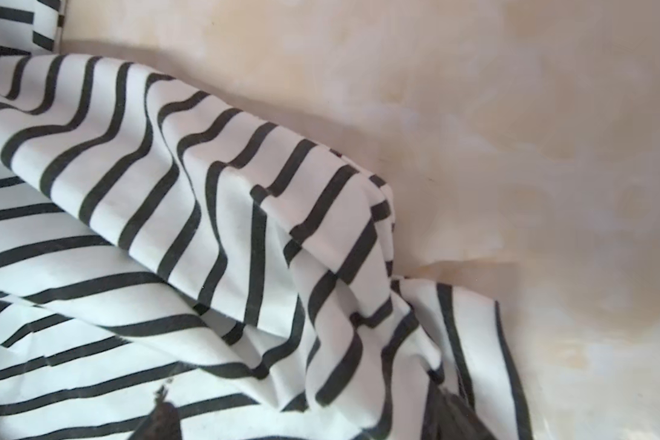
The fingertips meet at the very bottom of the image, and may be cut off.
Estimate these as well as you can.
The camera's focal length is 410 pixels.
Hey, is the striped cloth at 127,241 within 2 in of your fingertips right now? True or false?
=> False
